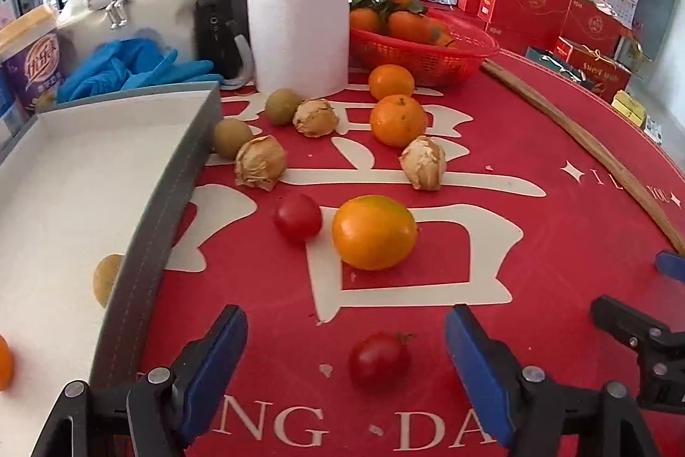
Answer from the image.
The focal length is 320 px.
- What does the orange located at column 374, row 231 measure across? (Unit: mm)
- I'd say 37 millimeters.
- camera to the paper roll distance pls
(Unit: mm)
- It's 188 millimeters away.
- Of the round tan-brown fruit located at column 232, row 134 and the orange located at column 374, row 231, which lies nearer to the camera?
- The orange sits closer.
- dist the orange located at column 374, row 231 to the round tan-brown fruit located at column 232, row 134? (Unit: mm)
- Around 109 millimeters.
